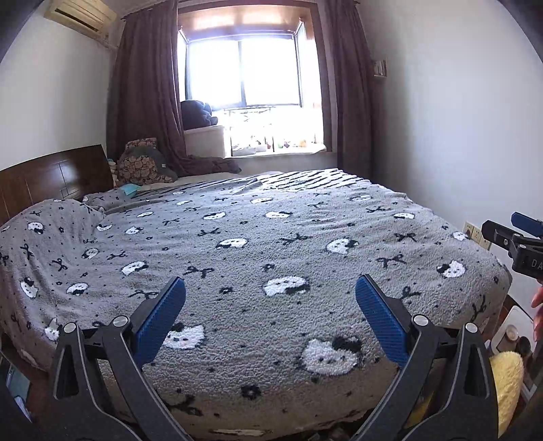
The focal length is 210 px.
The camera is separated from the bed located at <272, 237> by 61.8 cm.
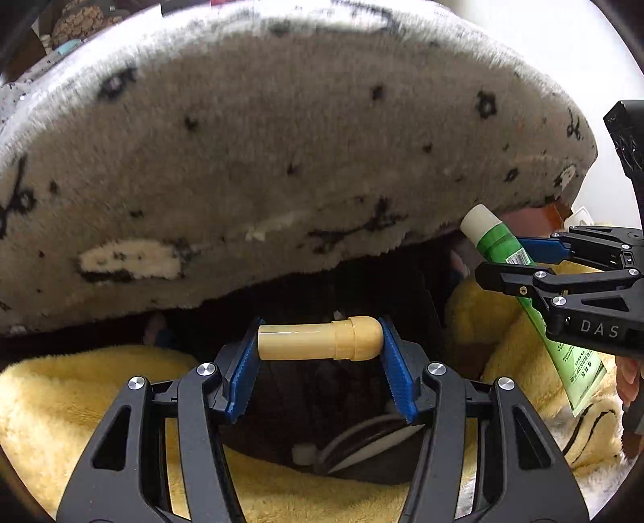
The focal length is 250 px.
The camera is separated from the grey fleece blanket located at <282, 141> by 11.9 cm.
